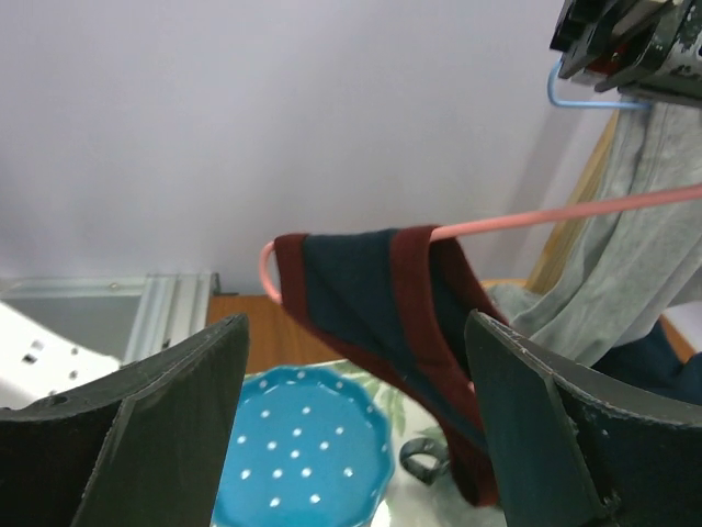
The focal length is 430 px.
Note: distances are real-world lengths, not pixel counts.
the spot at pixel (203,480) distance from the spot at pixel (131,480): 37 mm
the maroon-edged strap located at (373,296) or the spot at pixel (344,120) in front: the maroon-edged strap located at (373,296)
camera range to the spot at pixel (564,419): 78 mm
